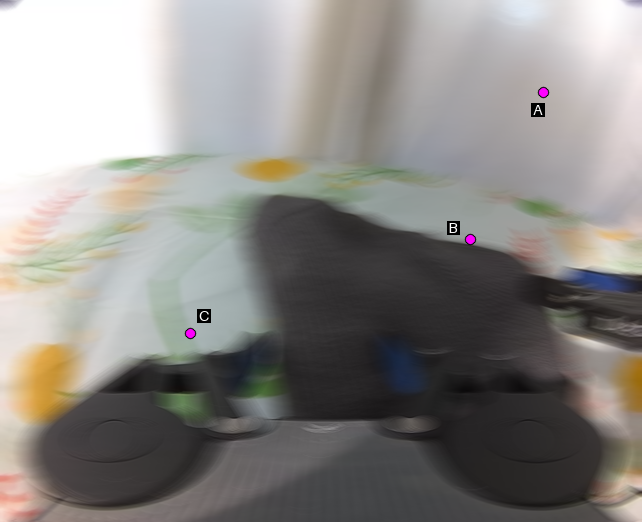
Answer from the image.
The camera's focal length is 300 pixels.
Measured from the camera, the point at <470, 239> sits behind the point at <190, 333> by 99 millimetres.
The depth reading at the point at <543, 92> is 294 millimetres.
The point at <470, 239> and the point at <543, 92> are 279 millimetres apart.
